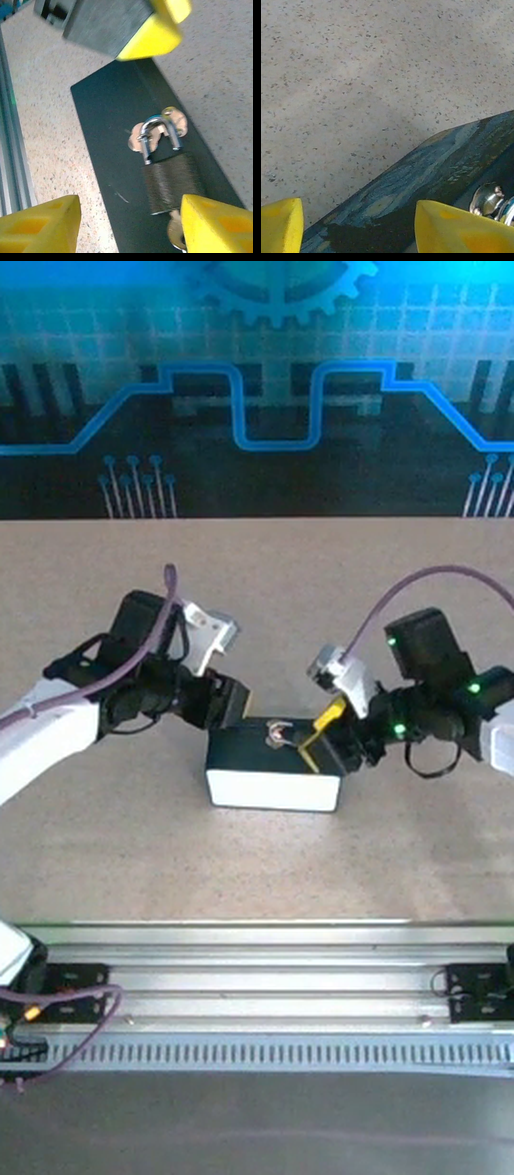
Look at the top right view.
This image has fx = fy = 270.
Can you confirm the dark tin at (445, 163) lies to the right of the end effector? yes
What is the depth value of the dark tin at (445, 163), in centimeters? Its depth is about 16.3 centimetres.
